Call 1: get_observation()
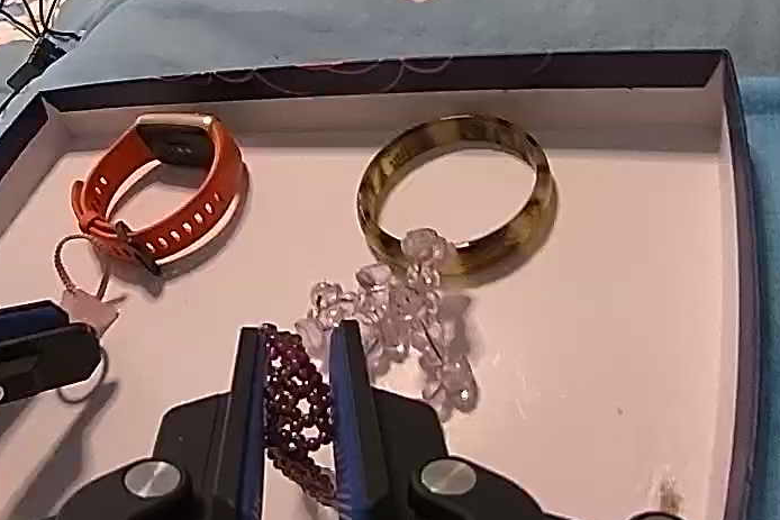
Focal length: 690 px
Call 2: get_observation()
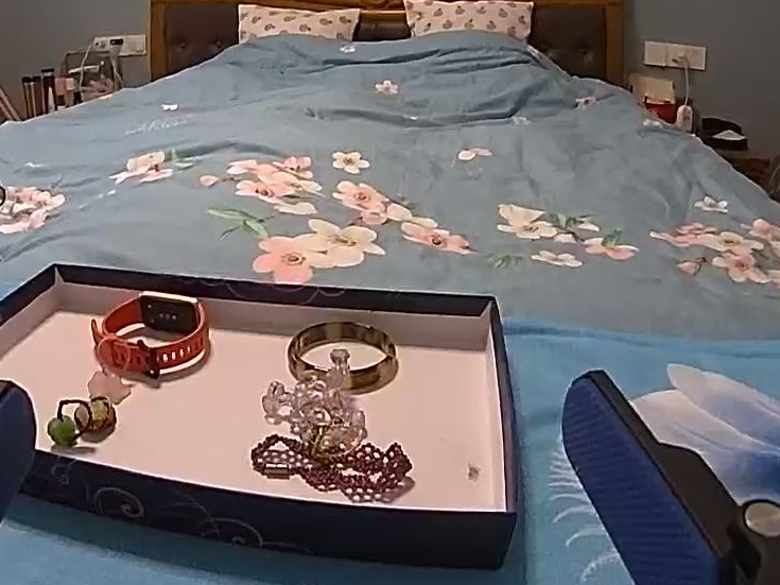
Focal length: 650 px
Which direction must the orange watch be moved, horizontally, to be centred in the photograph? right
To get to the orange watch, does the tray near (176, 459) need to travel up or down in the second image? up
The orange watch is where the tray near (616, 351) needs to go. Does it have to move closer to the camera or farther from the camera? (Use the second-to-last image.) farther
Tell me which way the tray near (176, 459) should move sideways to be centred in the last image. right
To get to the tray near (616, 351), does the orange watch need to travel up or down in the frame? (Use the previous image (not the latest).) down
